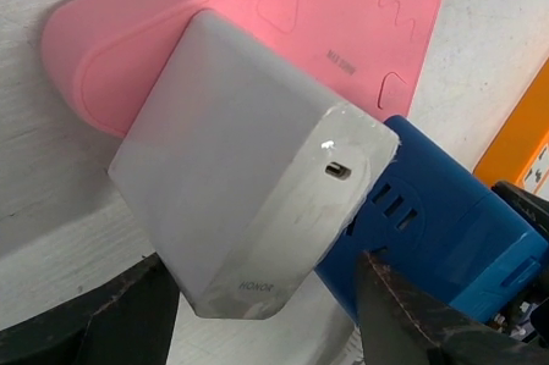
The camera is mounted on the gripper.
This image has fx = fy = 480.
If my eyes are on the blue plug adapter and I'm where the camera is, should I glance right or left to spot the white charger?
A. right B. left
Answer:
B
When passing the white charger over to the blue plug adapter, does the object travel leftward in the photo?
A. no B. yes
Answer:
A
